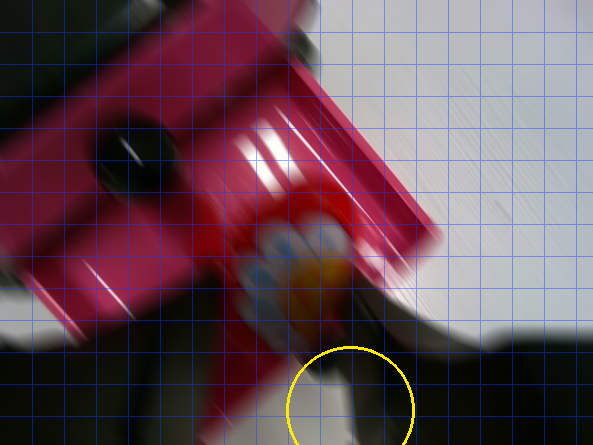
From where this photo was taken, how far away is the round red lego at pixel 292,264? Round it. 12 cm
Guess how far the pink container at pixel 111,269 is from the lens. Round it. 20 cm
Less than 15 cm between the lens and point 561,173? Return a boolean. False
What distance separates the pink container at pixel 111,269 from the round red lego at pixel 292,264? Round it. 13 cm
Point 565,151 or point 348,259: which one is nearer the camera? Point 348,259
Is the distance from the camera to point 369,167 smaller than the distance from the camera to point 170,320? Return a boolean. False
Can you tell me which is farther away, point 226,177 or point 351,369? Point 226,177
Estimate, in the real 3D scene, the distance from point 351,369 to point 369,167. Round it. 11 cm
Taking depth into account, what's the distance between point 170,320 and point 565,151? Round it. 32 cm
